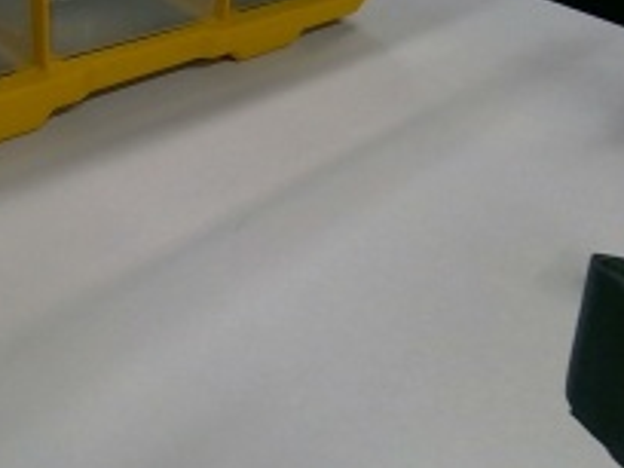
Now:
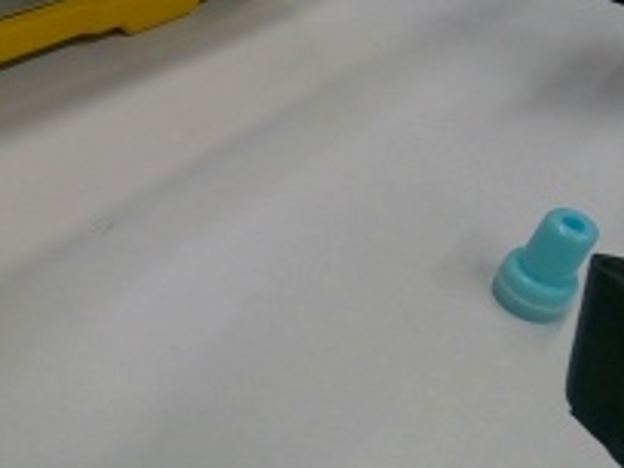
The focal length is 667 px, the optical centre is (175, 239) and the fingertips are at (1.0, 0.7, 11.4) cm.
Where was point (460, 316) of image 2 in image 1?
[562, 320]
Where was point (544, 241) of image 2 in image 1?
out of view
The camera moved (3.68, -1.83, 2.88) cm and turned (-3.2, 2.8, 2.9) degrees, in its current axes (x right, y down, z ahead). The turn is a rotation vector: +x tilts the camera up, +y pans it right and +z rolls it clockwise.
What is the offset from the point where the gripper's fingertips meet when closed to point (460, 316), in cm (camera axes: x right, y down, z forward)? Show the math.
Same point in image 1: (562, 320)
Lens distortion: small
Without the rotation = (562, 320) rotated by (3.2, -2.8, -2.9) degrees = (521, 263)
Shift in x = 521 - 460 = 61 px
Pixels from centre = 521 - 175 = 346 px
Depth = (focal length × move right - pixels from centre × move ahead) / shift = (667 × 3.68 - 346 × 2.88) / 61 = (2454.56 - 996.48) / 61 = 1458.08 / 61 = 23.9 cm
Right of the camera = (x - centre x) × depth / focal length = (460 - 175) × 23.9 / 667 = 10.2 cm
Down from the camera = (y - centre y) × depth / focal length = (316 - 239) × 23.9 / 667 = 2.8 cm
Offset = (right, down, depth) - fingertips = (10.2, 2.8, 23.9) - (1.0, 0.7, 11.4) = (9.2, 2.1, 12.5) cm
Between the fingers? no
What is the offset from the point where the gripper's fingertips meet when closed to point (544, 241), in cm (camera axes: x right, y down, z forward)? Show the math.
Same point in image 1: out of view, so can't triangulate
Depth ≈ 22.5 cm
Right of the camera ≈ 12.6 cm
Down from the camera ≈ 0.1 cm
Offset = (right, down, depth) - fingertips = (12.6, 0.1, 22.5) - (1.0, 0.7, 11.4) = (11.6, -0.6, 11.1) cm
Between the fingers? no
